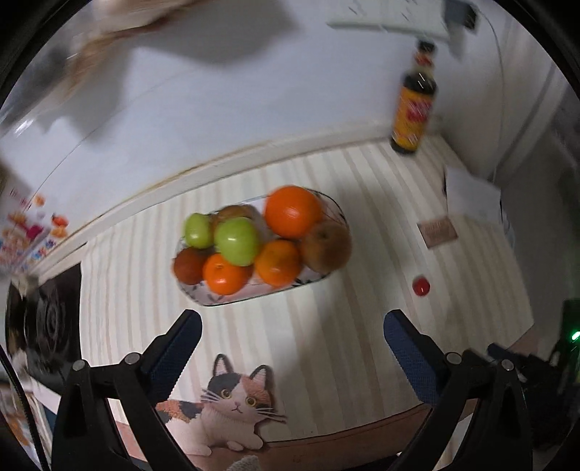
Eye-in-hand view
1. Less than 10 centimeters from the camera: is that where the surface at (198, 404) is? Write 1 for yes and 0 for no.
0
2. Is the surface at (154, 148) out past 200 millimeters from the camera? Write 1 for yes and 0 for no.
1
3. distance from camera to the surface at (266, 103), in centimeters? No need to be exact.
30 centimeters
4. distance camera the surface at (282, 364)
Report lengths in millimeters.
272 millimeters
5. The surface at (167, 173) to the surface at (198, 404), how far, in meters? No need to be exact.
0.42 meters
